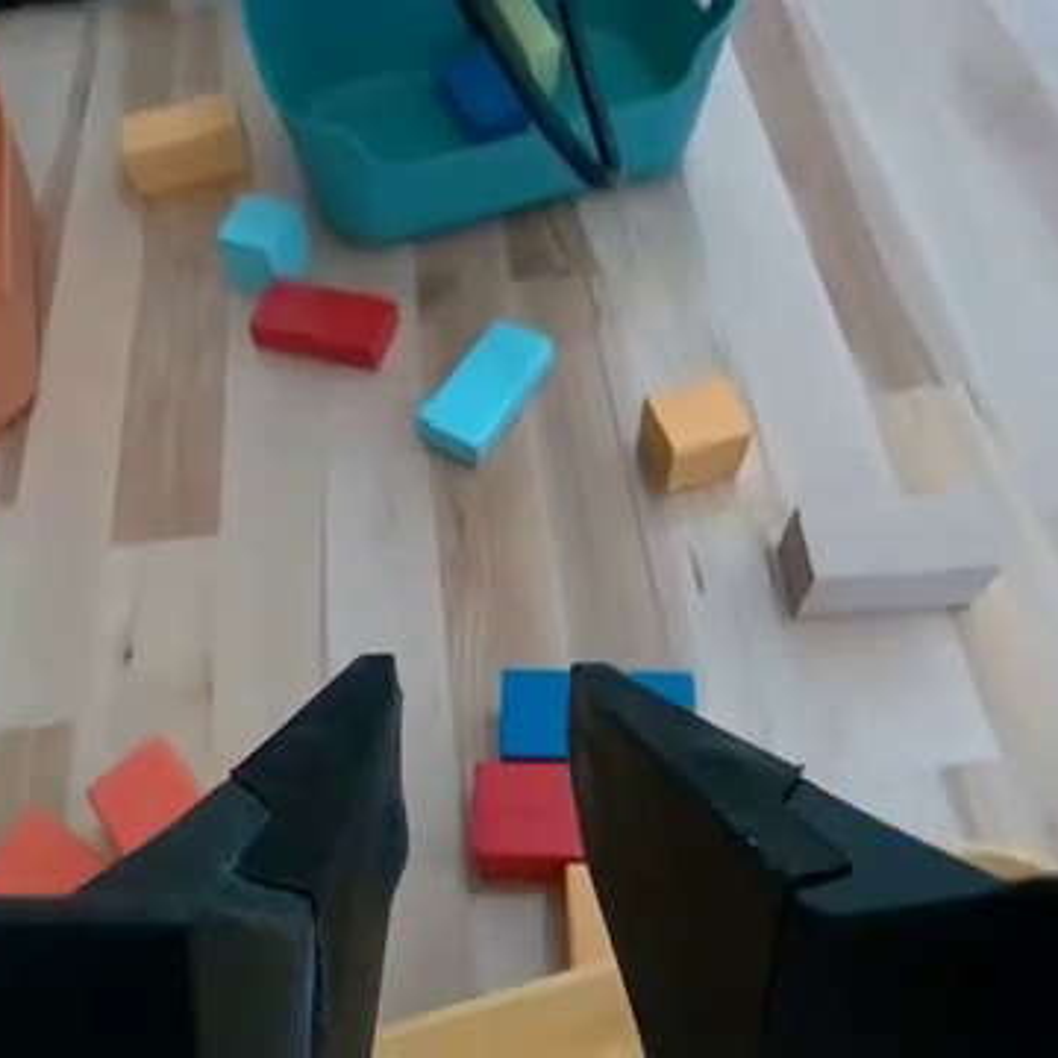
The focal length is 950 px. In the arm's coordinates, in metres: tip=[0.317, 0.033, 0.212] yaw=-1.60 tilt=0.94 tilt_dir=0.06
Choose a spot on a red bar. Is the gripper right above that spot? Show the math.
Red bar: pixel (312, 321)
Going straight down, the gripper lands at: (525, 978)
Offset right in the image ≈ -0.073 m
Offset up in the image ≈ 0.258 m
Image right, in the arm's axes = (cos(yaw), sin(yaw)) = (cos(-1.60), sin(-1.60)) = (-0.029, -1.000)
Image up, in the arm's axes = (-sin(yaw), cos(yaw)) = (1.000, -0.029)
Move = offset right × image right + offset up × image up = -0.073 × (-0.029, -1.000) + 0.258 × (1.000, -0.029) = (0.260, 0.066) m
Goal = tip + move = (0.317, 0.033) + (0.260, 0.066) = (0.577, 0.099) m
Distance to move = √(0.260² + 0.066²) = 0.268 m
Lined up (within 0.02 m)? 0.268 ≥ 0.02, so no
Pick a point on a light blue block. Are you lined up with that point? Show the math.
Light blue block: pixel (471, 412)
Going straight down, the gripper lands at: (525, 978)
Offset right in the image ≈ -0.006 m
Offset up in the image ≈ 0.202 m
Image right, in the arm's axes = (cos(yaw), sin(yaw)) = (cos(-1.60), sin(-1.60)) = (-0.029, -1.000)
Image up, in the arm's axes = (-sin(yaw), cos(yaw)) = (1.000, -0.029)
Move = offset right × image right + offset up × image up = -0.006 × (-0.029, -1.000) + 0.202 × (1.000, -0.029) = (0.202, 0.000) m
Goal = tip + move = (0.317, 0.033) + (0.202, 0.000) = (0.519, 0.033) m
Distance to move = √(0.202² + 0.000²) = 0.202 m
Lined up (within 0.02 m)? 0.202 ≥ 0.02, so no
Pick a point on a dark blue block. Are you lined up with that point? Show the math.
Dark blue block: pixel (477, 89)
Going straight down, the gripper lands at: (525, 978)
Offset right in the image ≈ 0.006 m (measured in the arm's xy plane; from this camera angle, the point appears left of the landing spot)
Offset up in the image ≈ 0.398 m
Image right, in the arm's axes = (cos(yaw), sin(yaw)) = (cos(-1.60), sin(-1.60)) = (-0.029, -1.000)
Image up, in the arm's axes = (-sin(yaw), cos(yaw)) = (1.000, -0.029)
Move = offset right × image right + offset up × image up = 0.006 × (-0.029, -1.000) + 0.398 × (1.000, -0.029) = (0.398, -0.018) m
Goal = tip + move = (0.317, 0.033) + (0.398, -0.018) = (0.715, 0.015) m
Distance to move = √(0.398² + (-0.018)²) = 0.398 m
Lined up (within 0.02 m)? 0.398 ≥ 0.02, so no
